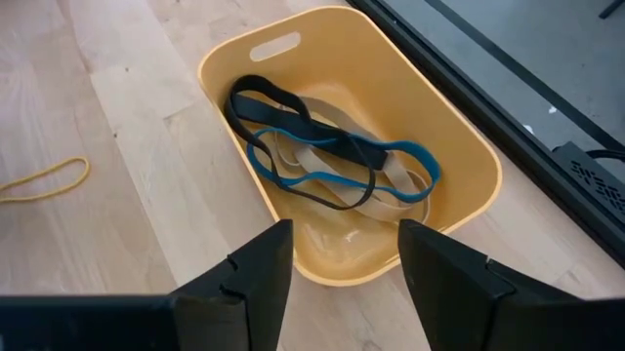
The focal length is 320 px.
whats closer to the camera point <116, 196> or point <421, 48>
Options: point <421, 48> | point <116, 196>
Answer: point <116, 196>
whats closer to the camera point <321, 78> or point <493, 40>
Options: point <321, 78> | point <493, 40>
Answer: point <321, 78>
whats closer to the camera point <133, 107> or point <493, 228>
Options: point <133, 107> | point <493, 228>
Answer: point <493, 228>
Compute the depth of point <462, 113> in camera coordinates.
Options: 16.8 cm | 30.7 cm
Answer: 30.7 cm
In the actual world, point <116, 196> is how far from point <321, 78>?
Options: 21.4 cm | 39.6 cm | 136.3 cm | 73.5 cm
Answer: 21.4 cm
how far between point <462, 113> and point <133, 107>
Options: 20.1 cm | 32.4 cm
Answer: 32.4 cm
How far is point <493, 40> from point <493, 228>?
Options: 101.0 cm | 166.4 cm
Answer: 166.4 cm
